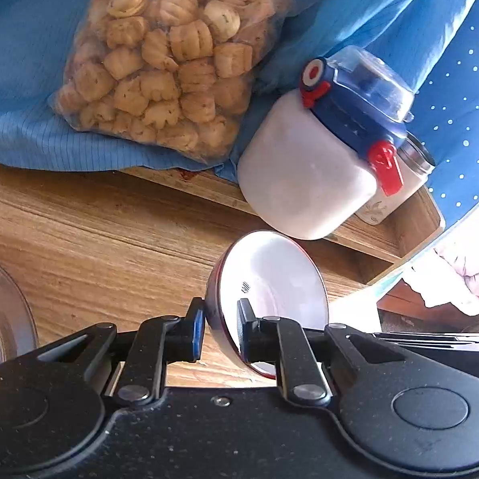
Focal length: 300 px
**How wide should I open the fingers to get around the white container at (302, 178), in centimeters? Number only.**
10.3

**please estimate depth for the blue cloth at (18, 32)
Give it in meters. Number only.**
0.196

